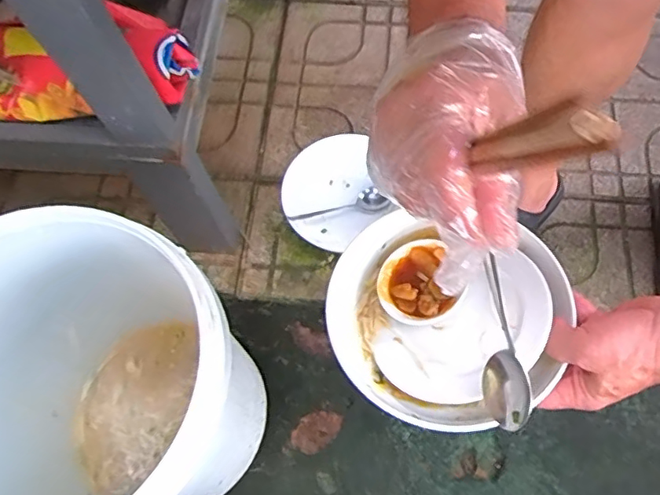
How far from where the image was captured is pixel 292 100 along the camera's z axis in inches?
38.69

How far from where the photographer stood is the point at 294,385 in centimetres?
79.9

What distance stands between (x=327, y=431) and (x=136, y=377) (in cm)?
27.6

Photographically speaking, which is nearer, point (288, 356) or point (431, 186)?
point (431, 186)

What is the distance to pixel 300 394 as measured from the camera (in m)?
0.79

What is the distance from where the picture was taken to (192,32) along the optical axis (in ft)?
2.26

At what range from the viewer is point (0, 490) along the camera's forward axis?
630 mm

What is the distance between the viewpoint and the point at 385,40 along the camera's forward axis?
1.02 meters

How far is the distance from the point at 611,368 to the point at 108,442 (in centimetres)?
65.3

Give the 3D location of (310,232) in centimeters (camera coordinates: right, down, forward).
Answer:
(-2.5, -2.2, 84.5)

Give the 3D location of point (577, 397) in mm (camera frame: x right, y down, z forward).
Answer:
(188, 114, 391)

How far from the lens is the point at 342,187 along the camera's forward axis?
2.902 feet

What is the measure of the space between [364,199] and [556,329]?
0.48 m

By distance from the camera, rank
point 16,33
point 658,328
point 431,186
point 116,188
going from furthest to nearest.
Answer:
1. point 116,188
2. point 16,33
3. point 658,328
4. point 431,186

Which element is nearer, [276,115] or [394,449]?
[394,449]

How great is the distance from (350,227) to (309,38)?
0.40 m

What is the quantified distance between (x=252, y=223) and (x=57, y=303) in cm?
30.2

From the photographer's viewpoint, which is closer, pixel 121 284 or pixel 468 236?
pixel 468 236

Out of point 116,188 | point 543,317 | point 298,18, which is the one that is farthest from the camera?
point 298,18

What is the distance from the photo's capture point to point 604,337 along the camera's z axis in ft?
1.19

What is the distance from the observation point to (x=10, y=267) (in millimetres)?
614

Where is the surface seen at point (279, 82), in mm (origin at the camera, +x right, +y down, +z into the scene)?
(-84, -289, 1000)

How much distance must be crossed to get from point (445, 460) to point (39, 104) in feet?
2.12
